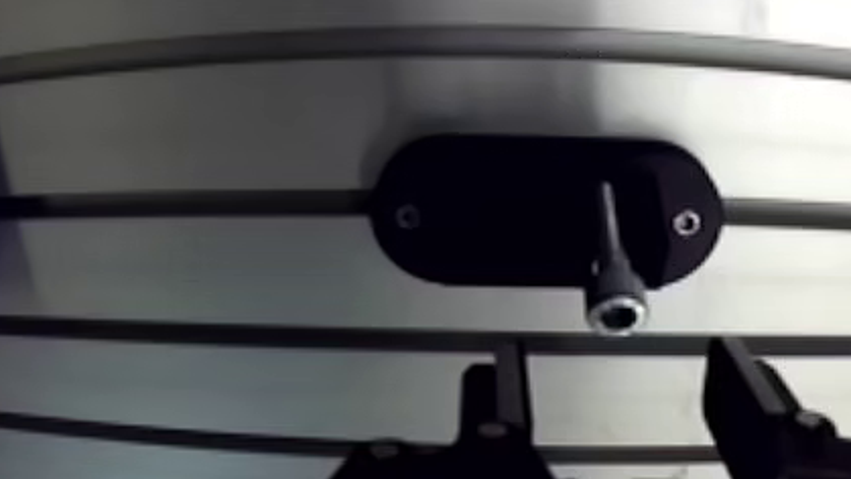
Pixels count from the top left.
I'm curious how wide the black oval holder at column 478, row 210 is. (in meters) 0.044 m
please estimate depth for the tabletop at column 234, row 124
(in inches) 8.8 in
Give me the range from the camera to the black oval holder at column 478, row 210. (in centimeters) 22.4 cm
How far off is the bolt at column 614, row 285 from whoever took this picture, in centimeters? 19.2 cm
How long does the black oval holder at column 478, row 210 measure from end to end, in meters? 0.106 m
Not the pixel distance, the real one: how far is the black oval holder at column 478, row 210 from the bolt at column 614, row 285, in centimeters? 5.2 cm
